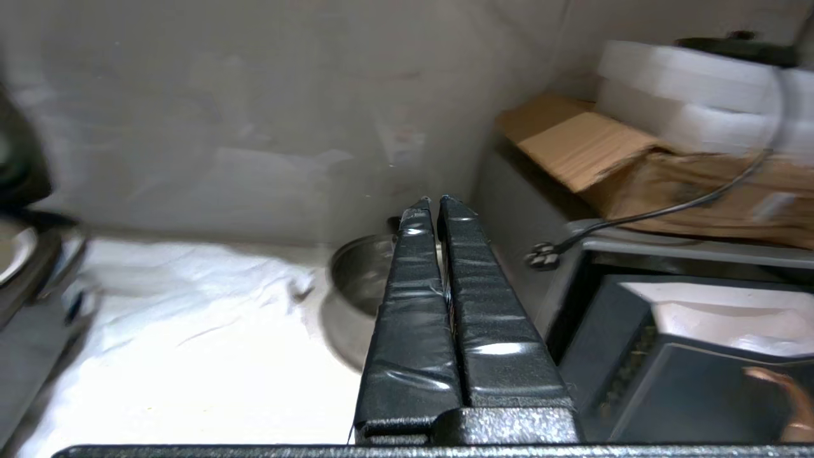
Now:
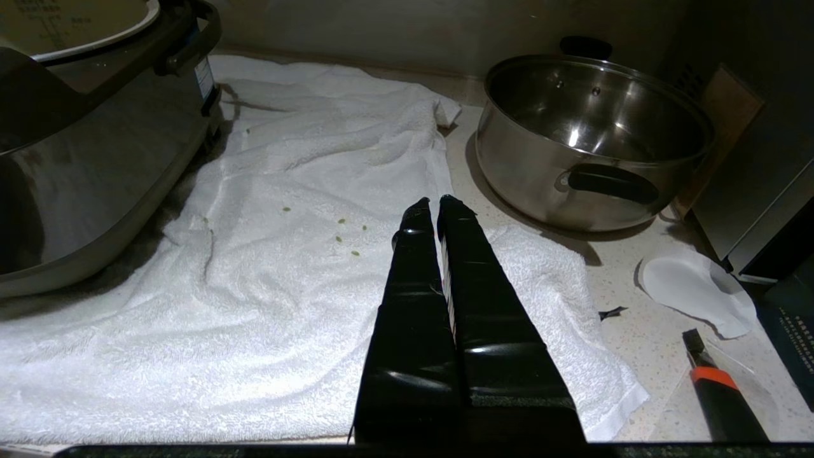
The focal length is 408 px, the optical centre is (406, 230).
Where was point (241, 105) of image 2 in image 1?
[103, 294]
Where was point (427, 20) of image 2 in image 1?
[281, 205]
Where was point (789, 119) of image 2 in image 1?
[521, 291]
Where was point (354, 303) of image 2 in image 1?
out of view
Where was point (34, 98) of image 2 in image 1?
out of view
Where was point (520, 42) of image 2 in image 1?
[358, 219]
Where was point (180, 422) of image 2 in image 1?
out of view
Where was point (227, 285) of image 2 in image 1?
out of view
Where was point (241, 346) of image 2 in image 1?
out of view
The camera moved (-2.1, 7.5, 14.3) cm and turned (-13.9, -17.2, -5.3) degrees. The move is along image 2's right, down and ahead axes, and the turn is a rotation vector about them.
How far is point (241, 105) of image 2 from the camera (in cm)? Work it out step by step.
Match in image 1: (103, 294)
Lens distortion: small
Without the rotation = (103, 294) rotated by (13.9, 17.2, 5.3) degrees = (263, 173)
Disparity in y = 173 − 105 = 68 px
Pixels from centre = 173 − 230 = -57 px
Depth = (focal length × move down − pixels from centre × move ahead) ÷ disparity = (408 × 7.5 − (-57) × 14.3) ÷ 68 = (3060 − (-815.1)) ÷ 68 = 3875.1 ÷ 68 = 57.0 cm
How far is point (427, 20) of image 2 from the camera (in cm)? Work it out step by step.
Match in image 1: (281, 205)
Lens distortion: small
Without the rotation = (281, 205) rotated by (13.9, 17.2, 5.3) degrees = (412, 99)
Disparity in y = 99 − 20 = 79 px
Pixels from centre = 99 − 230 = -131 px
Depth = (focal length × move down − pixels from centre × move ahead) ÷ disparity = (408 × 7.5 − (-131) × 14.3) ÷ 79 = (3060 − (-1873.3)) ÷ 79 = 4933.3 ÷ 79 = 62.4 cm
